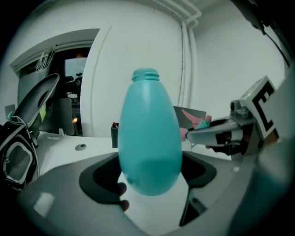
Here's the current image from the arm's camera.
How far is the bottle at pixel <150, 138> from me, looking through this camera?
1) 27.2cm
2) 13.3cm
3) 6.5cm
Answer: 3)
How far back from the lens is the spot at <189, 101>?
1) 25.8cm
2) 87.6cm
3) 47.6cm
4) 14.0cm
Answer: 2)
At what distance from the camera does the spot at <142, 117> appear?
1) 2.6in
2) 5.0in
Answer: 1)
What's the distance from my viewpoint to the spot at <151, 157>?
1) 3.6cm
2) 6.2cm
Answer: 2)
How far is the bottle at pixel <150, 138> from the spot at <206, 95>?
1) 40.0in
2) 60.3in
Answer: 1)
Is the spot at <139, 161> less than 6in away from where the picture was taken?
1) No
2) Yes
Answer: 2)
